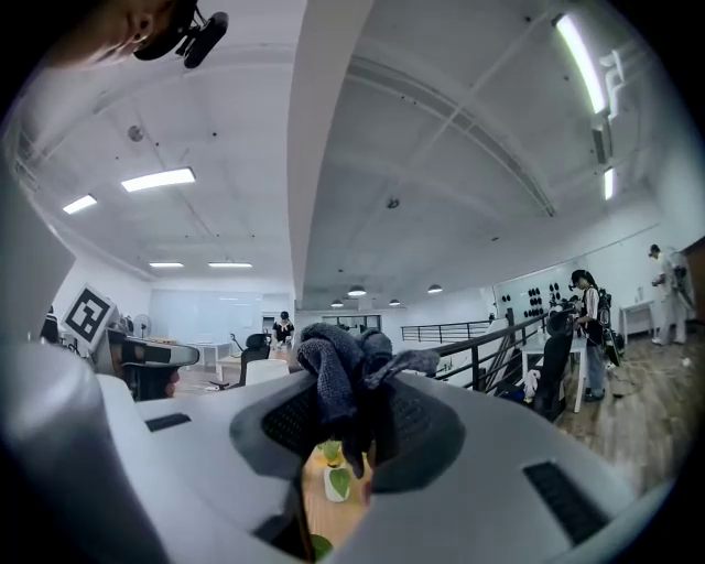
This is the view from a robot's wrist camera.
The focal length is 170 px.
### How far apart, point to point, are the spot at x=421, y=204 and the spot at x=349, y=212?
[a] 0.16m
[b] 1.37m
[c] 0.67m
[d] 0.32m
b

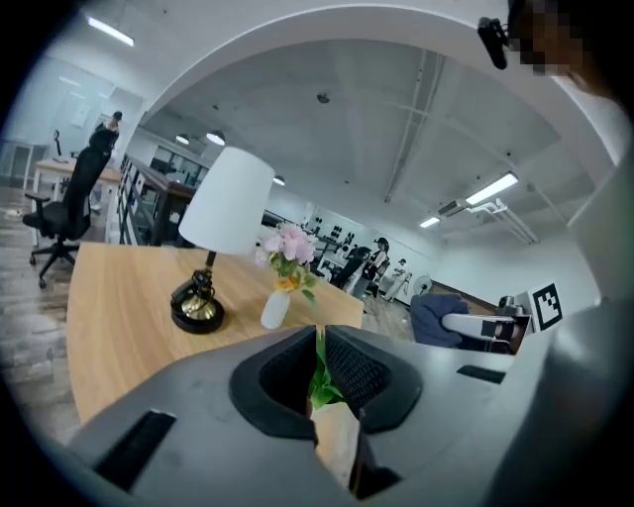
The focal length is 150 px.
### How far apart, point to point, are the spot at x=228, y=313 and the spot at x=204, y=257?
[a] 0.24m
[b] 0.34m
b

